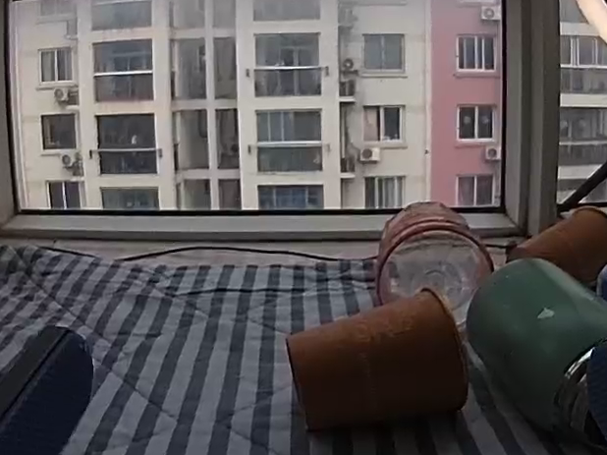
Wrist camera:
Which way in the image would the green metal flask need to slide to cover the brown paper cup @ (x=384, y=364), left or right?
left
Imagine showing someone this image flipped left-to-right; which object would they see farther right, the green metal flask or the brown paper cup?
the brown paper cup
